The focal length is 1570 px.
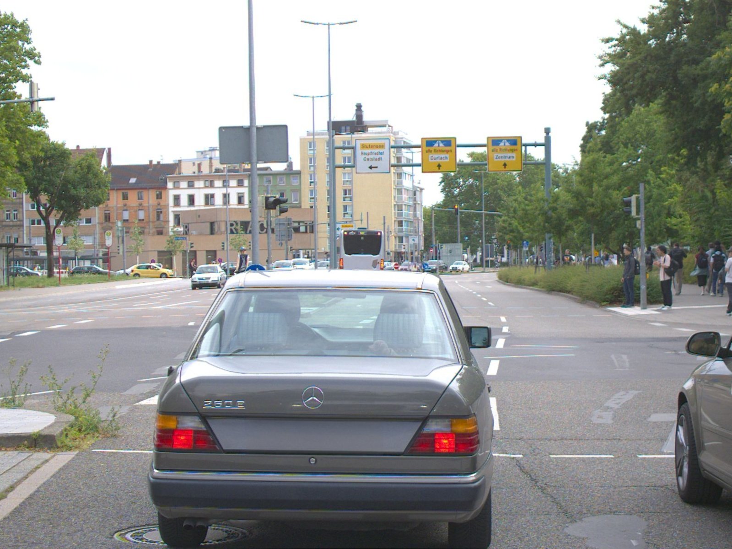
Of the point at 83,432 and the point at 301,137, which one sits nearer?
the point at 83,432

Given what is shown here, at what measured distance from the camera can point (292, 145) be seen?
1561 inches

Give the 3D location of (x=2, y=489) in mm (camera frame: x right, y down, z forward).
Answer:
(-2344, 1375, 10079)

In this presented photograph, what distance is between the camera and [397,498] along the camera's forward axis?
675 centimetres

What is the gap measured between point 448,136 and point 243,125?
38.8 m

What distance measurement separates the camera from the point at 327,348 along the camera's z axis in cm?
898

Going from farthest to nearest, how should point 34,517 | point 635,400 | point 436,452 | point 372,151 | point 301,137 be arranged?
point 372,151, point 301,137, point 635,400, point 34,517, point 436,452

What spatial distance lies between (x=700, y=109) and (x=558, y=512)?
58224 millimetres

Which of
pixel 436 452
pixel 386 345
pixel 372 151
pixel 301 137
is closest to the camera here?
pixel 436 452

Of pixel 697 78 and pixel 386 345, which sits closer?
pixel 386 345

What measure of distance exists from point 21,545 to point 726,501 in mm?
4096

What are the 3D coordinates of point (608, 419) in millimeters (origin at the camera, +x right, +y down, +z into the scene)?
(2273, 1350, 14721)

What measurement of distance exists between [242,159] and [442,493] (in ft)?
109

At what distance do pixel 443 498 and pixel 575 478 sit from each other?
440cm

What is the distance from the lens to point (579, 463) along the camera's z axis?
11.8 meters

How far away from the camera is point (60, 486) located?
1024cm

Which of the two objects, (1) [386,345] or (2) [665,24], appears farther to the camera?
(2) [665,24]

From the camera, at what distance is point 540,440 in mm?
13124

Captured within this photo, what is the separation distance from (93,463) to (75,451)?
60 cm

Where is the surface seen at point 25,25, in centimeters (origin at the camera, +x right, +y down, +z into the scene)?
(-1555, -1130, 7143)

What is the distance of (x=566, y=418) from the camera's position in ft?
48.2

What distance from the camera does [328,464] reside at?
6773mm

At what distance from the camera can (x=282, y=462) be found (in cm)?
681
